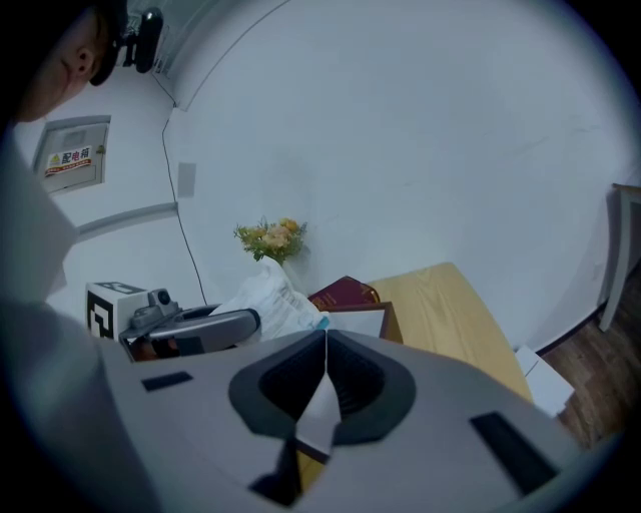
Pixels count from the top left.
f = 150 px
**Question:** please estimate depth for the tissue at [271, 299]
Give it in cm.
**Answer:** 14.1

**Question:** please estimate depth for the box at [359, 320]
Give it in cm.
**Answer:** 23.0

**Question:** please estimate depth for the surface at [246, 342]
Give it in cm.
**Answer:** 12.9

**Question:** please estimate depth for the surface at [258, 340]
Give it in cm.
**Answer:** 13.4

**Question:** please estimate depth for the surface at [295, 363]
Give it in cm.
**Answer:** 6.7

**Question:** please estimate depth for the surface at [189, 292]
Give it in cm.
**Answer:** 78.0

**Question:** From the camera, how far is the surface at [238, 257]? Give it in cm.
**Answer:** 66.9

